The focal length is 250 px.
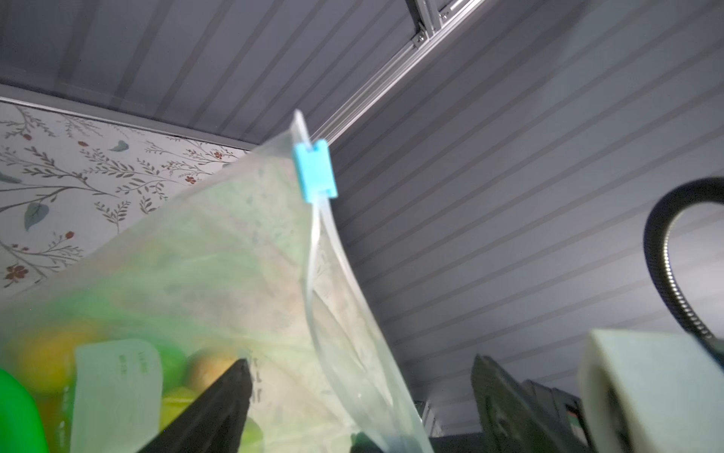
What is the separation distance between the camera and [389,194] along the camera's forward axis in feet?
2.189

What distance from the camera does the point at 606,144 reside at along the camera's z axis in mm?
469

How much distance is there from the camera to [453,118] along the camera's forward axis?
0.583 meters

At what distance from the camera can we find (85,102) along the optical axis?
0.364 metres

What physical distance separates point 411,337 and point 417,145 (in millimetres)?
462

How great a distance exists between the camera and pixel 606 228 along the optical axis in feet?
1.571

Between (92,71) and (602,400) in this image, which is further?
(92,71)

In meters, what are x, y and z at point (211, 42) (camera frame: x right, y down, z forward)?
(-0.227, -0.259, 0.382)

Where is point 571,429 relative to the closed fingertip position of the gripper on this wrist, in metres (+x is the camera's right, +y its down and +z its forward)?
(0.092, 0.031, 0.016)

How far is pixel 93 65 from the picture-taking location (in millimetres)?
336

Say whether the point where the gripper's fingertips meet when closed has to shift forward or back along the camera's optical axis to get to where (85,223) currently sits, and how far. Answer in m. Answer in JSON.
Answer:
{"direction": "forward", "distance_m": 0.196}

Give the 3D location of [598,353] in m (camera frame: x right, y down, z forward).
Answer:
(0.067, 0.034, 0.072)

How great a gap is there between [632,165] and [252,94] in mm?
719

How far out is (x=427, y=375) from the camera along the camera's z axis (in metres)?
0.660

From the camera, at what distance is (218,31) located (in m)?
0.374

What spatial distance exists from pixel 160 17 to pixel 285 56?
18.8 centimetres

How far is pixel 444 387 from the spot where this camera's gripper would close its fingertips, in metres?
0.673

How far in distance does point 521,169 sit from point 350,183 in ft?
1.344

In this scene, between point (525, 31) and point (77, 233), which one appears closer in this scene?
point (77, 233)

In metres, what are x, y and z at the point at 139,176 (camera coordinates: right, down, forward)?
(-0.318, -0.067, 0.361)

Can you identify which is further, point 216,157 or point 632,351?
point 216,157

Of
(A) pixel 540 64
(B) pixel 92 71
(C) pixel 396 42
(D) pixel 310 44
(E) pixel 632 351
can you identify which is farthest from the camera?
(C) pixel 396 42

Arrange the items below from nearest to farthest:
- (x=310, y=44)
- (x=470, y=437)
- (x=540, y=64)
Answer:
(x=470, y=437)
(x=310, y=44)
(x=540, y=64)

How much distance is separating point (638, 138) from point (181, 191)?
2.572 feet

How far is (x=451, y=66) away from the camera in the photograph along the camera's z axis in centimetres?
57.6

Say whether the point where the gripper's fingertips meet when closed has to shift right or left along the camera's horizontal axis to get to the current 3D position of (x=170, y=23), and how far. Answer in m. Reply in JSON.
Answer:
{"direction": "left", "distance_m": 0.254}

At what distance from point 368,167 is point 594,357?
0.644m
